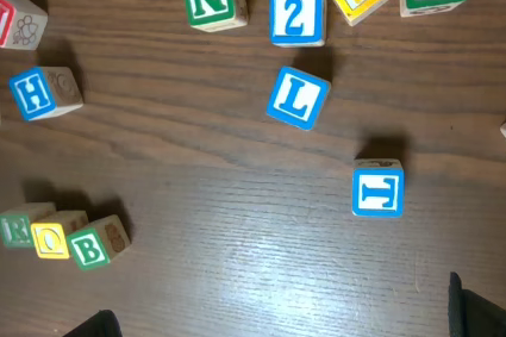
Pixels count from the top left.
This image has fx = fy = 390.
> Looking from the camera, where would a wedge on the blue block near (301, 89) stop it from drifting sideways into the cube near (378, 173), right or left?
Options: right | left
right
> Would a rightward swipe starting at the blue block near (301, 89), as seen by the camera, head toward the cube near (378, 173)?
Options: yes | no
yes
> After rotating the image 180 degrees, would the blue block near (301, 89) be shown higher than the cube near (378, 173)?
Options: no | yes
no
